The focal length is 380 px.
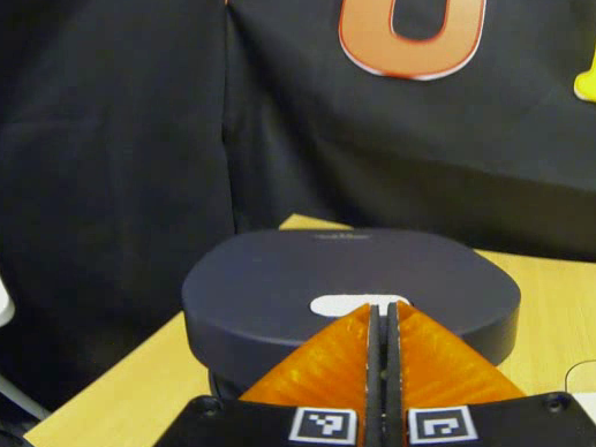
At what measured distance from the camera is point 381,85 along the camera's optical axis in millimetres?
574

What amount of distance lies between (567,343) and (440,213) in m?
0.36

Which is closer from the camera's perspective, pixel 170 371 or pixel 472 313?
pixel 472 313

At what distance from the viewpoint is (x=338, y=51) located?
0.59 m

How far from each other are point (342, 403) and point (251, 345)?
6.0 centimetres

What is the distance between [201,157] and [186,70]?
0.23 m

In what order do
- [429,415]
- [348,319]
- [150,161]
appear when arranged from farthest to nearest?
1. [150,161]
2. [348,319]
3. [429,415]

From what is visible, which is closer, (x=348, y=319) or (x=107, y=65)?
(x=348, y=319)

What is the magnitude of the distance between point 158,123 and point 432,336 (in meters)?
0.79

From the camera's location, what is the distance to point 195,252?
37.70 inches

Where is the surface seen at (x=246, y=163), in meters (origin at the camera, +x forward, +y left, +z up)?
(0.855, 0.126, 0.157)

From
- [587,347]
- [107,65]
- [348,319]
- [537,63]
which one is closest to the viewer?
[348,319]

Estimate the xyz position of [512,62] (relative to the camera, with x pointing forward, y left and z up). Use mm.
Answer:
(441, -326, 278)

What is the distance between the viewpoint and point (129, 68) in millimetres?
663

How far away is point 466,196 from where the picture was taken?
0.59 m

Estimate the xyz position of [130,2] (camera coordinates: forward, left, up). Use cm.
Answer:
(58.4, 39.5, 48.2)

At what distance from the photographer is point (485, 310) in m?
0.14

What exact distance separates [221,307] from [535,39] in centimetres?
58.0

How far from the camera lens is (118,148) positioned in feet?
2.42

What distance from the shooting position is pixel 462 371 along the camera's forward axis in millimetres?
93

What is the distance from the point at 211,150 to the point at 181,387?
623mm

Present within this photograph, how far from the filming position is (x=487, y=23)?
0.44 meters

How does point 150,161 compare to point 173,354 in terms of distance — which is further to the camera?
point 150,161
